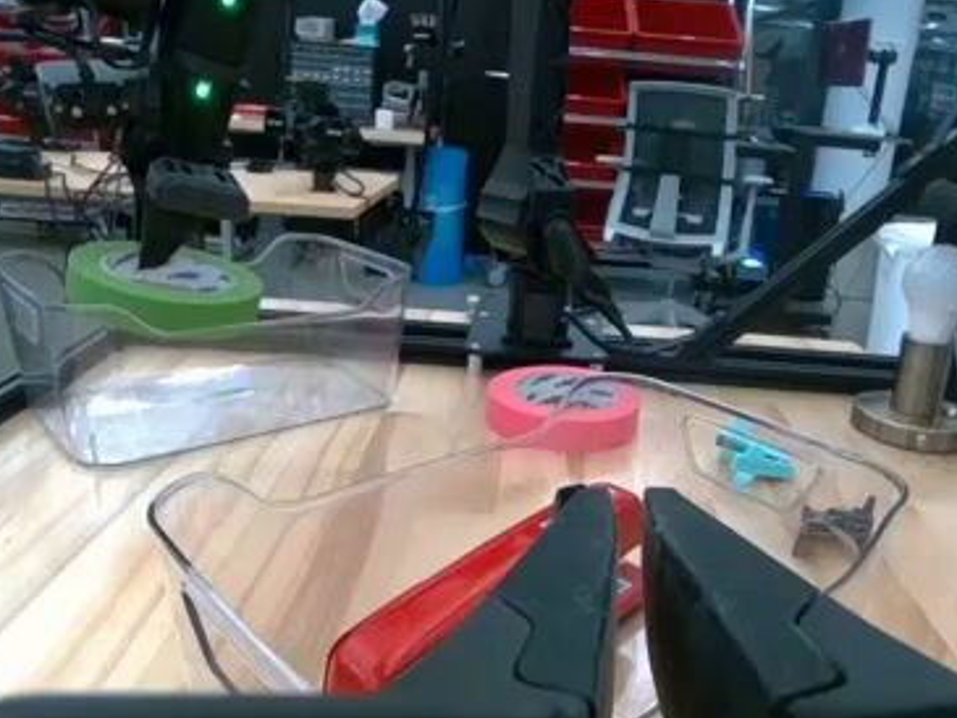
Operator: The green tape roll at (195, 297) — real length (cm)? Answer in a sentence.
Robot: The span of the green tape roll at (195, 297) along its longest direction is 11.4 centimetres.
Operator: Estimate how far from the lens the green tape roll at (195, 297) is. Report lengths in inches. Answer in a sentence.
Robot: In camera coordinates, the green tape roll at (195, 297) has a depth of 21.2 inches.
